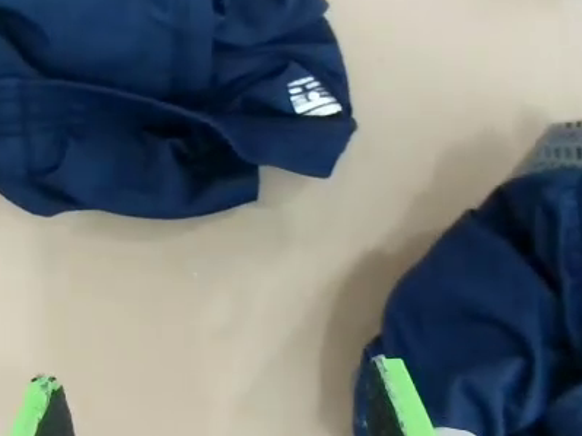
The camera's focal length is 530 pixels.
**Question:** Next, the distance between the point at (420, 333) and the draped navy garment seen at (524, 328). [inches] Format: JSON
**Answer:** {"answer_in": 2.3}

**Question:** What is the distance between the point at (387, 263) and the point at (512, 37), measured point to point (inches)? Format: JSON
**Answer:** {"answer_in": 8.0}

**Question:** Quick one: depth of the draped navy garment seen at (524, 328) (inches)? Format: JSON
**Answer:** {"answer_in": 9.9}

